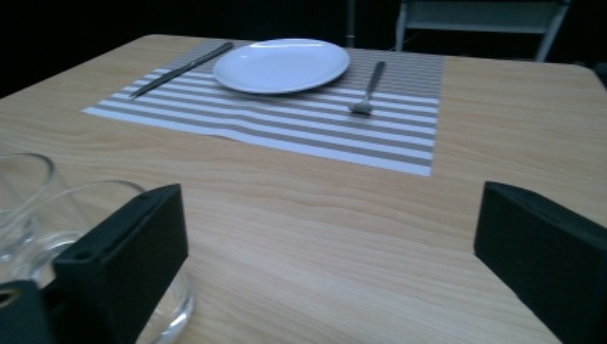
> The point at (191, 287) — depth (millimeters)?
Depth: 212 millimeters.
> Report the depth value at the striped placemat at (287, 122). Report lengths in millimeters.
367 millimeters.
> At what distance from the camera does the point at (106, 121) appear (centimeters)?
Its depth is about 39.8 centimeters.
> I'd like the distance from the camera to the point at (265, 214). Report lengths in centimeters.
It's 26.0 centimeters away.
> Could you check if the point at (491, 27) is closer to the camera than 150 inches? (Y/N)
Y.
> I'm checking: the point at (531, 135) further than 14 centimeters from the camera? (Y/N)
Y.
